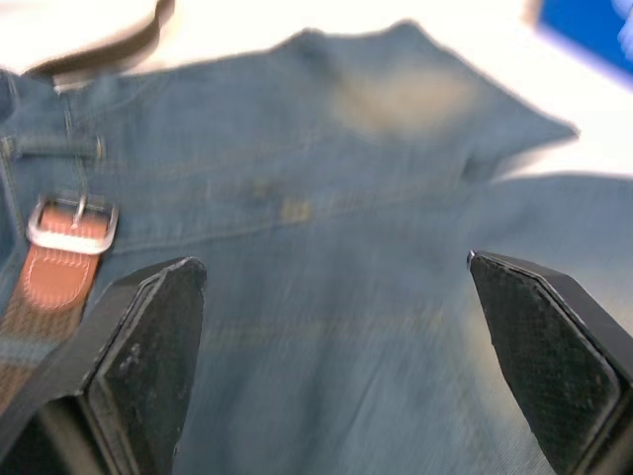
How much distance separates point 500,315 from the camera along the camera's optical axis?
87 mm

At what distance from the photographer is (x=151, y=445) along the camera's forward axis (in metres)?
0.06

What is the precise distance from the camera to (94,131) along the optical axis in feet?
0.92

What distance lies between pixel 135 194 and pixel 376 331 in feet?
0.56

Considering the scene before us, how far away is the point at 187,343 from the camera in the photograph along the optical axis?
0.08m

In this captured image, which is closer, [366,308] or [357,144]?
[366,308]

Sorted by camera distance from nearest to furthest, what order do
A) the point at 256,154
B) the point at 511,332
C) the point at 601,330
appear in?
the point at 601,330, the point at 511,332, the point at 256,154

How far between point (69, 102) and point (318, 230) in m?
0.22

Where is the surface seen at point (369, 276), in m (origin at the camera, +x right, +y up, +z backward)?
(0.031, -0.024, -0.222)

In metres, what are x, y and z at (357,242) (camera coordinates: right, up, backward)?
(0.025, -0.005, -0.238)

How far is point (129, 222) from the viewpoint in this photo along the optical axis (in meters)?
0.23

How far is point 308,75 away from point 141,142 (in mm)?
165

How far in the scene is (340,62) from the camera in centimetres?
38.1

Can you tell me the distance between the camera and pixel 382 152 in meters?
0.29

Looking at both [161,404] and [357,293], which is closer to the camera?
[161,404]

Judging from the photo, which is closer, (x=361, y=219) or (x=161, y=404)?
(x=161, y=404)

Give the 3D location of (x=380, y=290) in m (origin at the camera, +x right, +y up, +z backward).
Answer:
(0.036, -0.031, -0.216)

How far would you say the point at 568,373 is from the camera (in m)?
0.07

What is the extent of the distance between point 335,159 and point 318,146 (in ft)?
0.07

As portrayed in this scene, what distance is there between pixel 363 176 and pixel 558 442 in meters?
0.22

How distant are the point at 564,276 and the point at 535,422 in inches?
1.14

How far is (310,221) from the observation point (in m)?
0.25

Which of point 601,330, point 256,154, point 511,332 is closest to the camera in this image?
point 601,330
